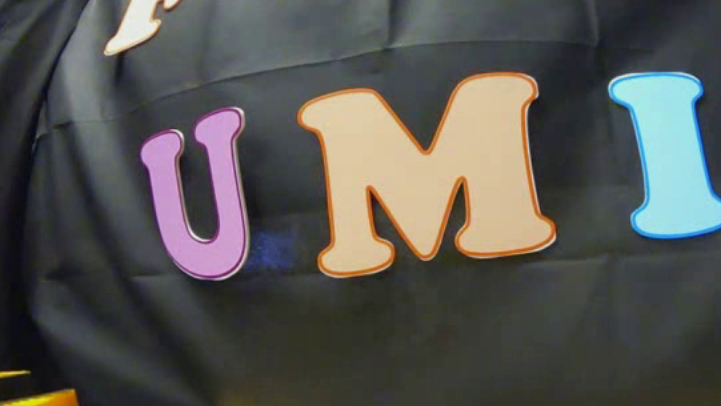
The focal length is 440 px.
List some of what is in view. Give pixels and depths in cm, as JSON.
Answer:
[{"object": "wall", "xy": [493, 357], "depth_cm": 54.5}]

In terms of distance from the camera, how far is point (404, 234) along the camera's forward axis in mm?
585

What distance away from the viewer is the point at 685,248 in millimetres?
451

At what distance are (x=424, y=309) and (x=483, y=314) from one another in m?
0.083

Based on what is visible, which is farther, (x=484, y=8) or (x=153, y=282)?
(x=153, y=282)

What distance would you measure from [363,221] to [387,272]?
0.087 meters

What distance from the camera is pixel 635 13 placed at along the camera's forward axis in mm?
460

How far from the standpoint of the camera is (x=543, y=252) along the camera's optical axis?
523 mm

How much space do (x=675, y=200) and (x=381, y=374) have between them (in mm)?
518

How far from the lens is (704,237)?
44.0cm

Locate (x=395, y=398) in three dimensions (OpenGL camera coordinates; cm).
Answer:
(4.0, -34.2, -59.9)

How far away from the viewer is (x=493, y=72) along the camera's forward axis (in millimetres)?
529

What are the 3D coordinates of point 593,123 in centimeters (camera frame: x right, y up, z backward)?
(29.2, 12.8, -48.6)

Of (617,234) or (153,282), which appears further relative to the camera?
(153,282)

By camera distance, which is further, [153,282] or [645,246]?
[153,282]

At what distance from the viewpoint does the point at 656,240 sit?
0.467 metres

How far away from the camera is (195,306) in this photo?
71.4 centimetres

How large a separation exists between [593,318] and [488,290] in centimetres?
15.5
